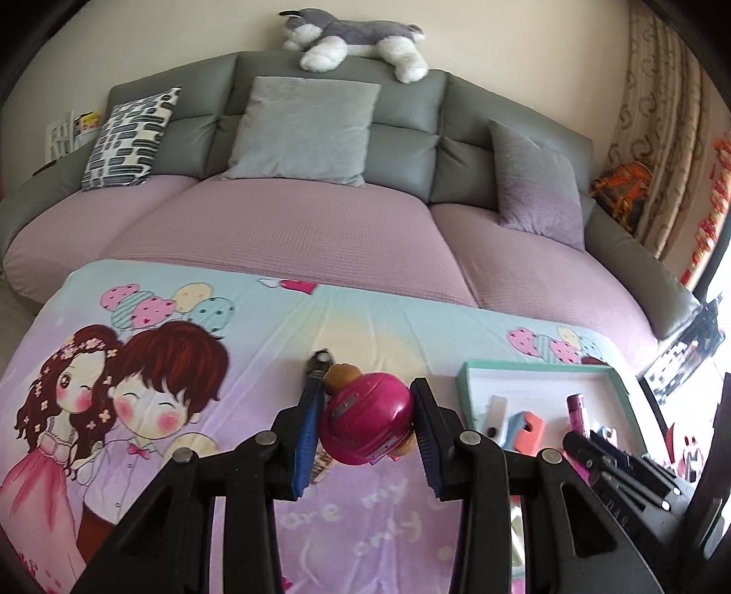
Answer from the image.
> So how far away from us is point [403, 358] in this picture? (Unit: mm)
313 mm
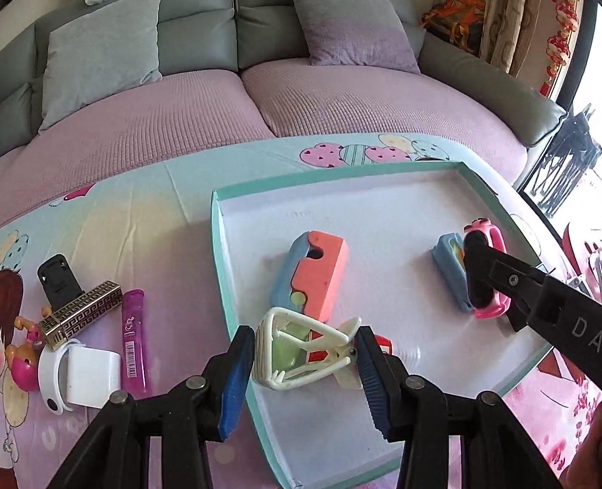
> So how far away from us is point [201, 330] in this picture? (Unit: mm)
172 mm
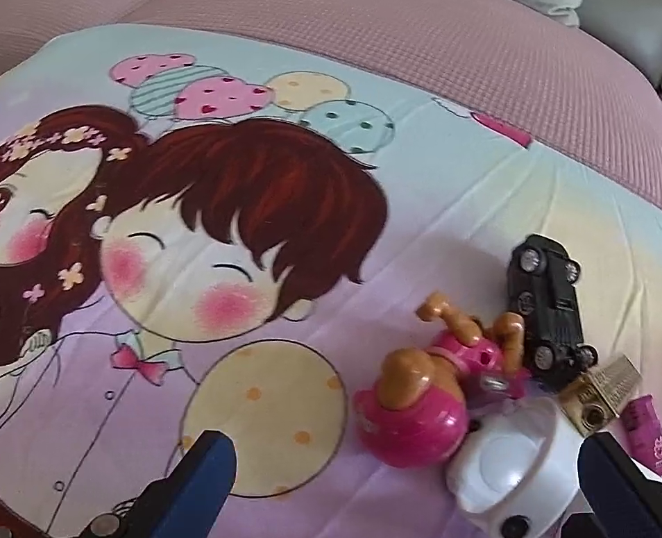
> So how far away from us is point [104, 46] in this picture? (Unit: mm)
312 mm
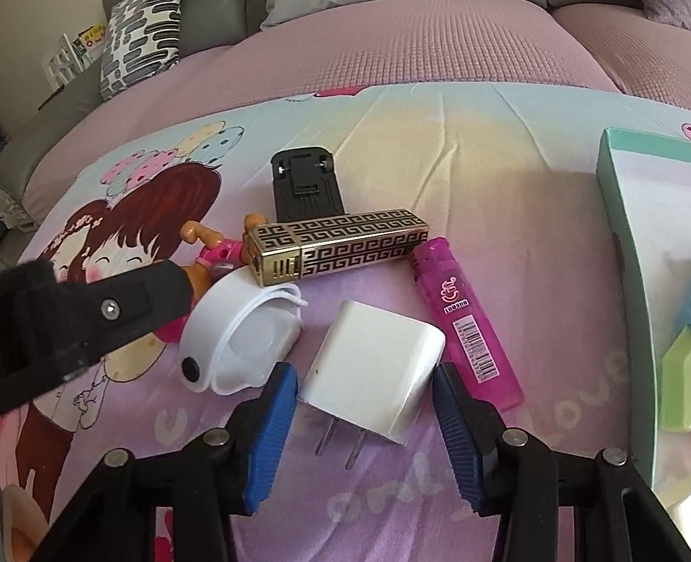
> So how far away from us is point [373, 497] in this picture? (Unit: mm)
110 mm
